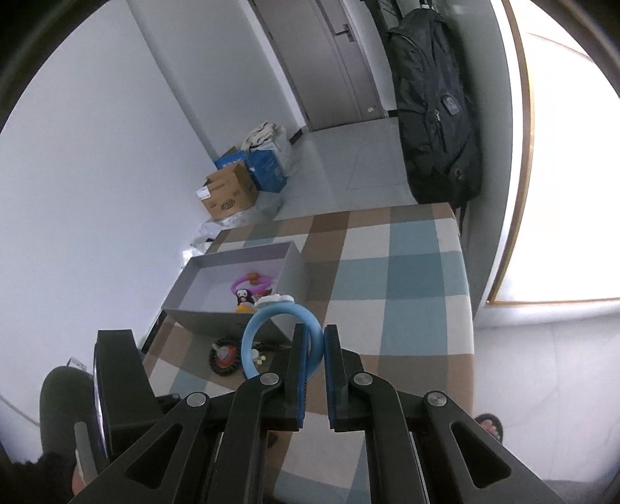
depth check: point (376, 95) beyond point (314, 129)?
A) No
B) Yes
A
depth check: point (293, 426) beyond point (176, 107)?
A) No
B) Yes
A
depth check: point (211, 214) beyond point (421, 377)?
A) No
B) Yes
B
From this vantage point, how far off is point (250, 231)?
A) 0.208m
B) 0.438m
B
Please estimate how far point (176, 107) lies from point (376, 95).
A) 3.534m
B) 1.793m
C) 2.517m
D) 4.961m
B
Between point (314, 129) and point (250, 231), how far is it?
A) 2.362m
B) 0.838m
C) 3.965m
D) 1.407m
A
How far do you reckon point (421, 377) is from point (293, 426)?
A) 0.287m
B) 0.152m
B
